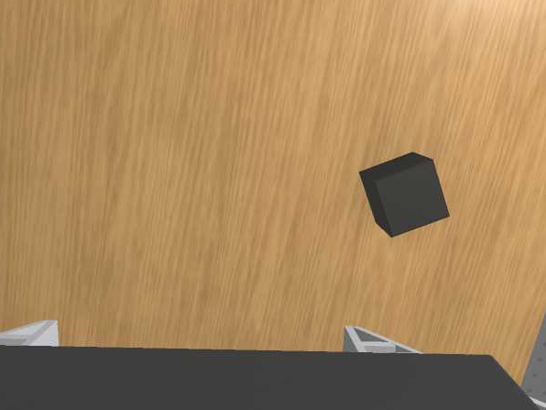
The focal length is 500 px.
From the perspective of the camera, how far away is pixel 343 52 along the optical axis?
360 millimetres

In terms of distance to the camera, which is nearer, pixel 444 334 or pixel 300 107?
pixel 300 107

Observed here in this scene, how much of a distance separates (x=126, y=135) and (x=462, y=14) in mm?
257

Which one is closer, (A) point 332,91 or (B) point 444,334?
(A) point 332,91

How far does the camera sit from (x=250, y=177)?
37.7cm

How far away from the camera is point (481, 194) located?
392 mm

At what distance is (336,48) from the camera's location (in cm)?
35.9

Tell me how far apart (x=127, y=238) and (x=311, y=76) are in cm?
18.6

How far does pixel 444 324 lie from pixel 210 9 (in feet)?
1.008

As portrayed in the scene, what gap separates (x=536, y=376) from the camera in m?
1.526

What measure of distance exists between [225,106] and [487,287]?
25.4cm

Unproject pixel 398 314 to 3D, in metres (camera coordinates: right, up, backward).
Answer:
(0.102, -0.089, -0.411)

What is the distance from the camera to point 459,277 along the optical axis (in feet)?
1.335

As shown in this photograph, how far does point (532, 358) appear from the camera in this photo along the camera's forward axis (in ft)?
4.956

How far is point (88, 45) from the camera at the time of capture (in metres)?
0.347

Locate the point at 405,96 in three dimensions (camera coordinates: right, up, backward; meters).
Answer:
(0.097, 0.080, -0.371)
